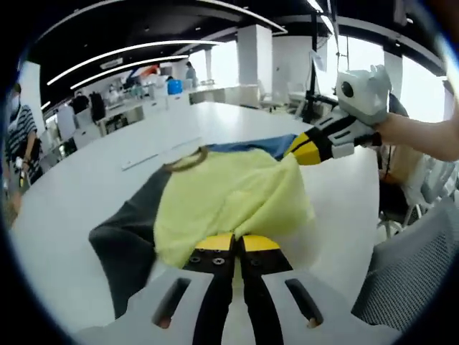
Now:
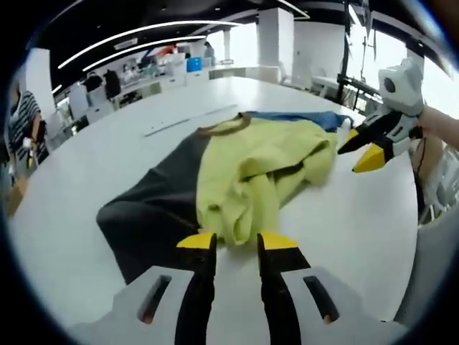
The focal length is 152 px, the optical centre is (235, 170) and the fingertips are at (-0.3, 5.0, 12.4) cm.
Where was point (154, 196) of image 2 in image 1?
[128, 223]
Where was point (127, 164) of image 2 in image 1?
[109, 195]
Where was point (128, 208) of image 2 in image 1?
[110, 232]
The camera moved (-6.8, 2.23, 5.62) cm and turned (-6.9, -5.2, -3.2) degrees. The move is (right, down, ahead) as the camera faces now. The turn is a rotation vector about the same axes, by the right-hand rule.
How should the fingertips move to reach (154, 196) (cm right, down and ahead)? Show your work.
Same point in image 1: (128, 223)
Lens distortion: too large to triangulate
Depth by eye ≈ 17.6 cm
Right of the camera ≈ -10.5 cm
Down from the camera ≈ 3.5 cm
Offset = (right, down, depth) - fingertips = (-10.5, 3.5, 17.6) - (-0.3, 5.0, 12.4) = (-10.2, -1.5, 5.2) cm
Would the fingertips close on that exact spot? no
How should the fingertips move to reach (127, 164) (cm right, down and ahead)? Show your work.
Same point in image 1: (109, 195)
Lens distortion: too large to triangulate
Depth by eye ≈ 24.7 cm
Right of the camera ≈ -21.6 cm
Down from the camera ≈ -1.1 cm
Offset = (right, down, depth) - fingertips = (-21.6, -1.1, 24.7) - (-0.3, 5.0, 12.4) = (-21.3, -6.1, 12.3) cm
Would the fingertips close on that exact spot? no
